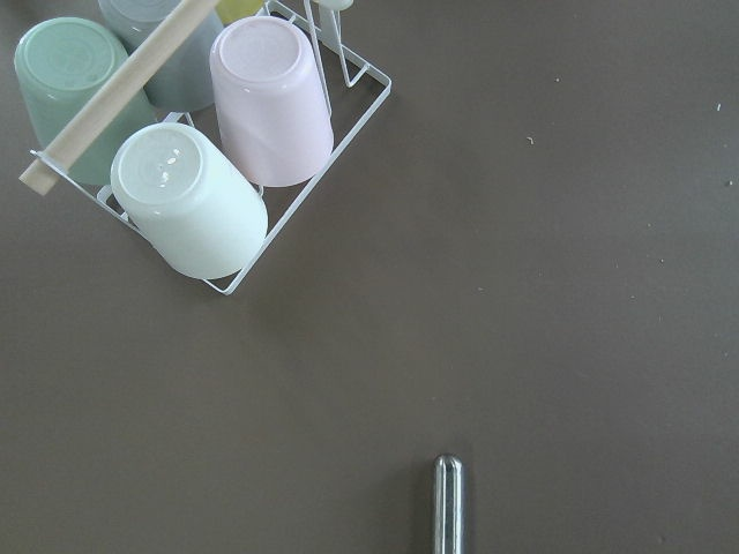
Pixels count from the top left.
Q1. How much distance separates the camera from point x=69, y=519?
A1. Depth: 0.398 m.

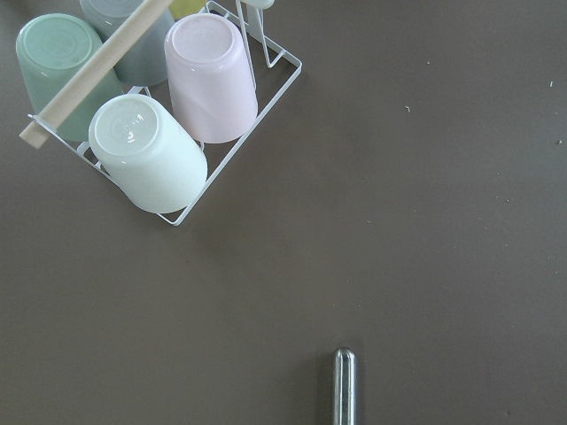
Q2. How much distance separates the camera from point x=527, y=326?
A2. Depth: 0.428 m.

